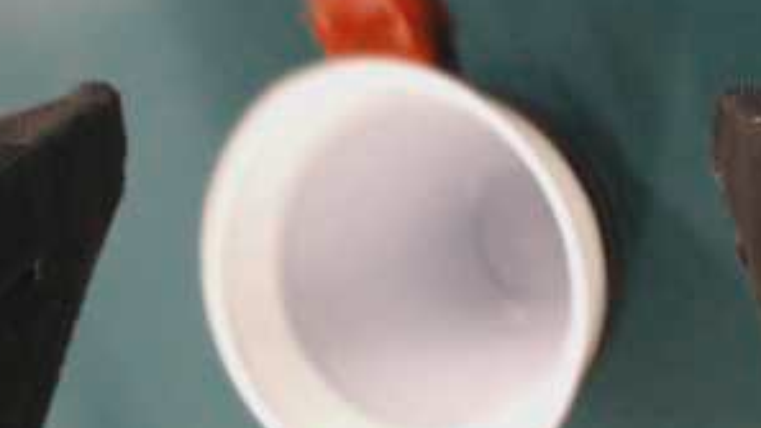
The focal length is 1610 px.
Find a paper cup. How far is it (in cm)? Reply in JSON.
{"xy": [403, 280], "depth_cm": 35.6}
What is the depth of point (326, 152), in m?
0.329
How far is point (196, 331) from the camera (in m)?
0.402
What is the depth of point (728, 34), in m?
0.381
